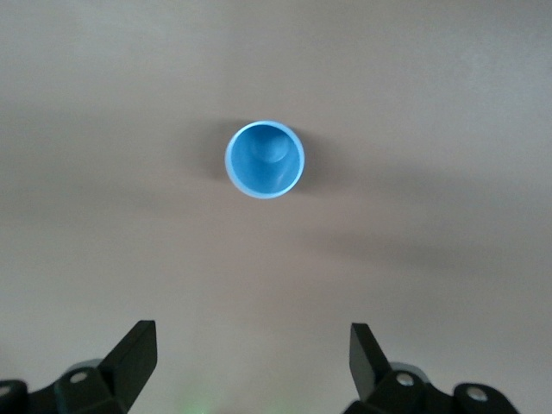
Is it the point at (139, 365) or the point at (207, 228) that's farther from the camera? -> the point at (207, 228)
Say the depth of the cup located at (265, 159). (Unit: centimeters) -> about 44.2 cm
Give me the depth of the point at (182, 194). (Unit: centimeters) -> about 46.3 cm
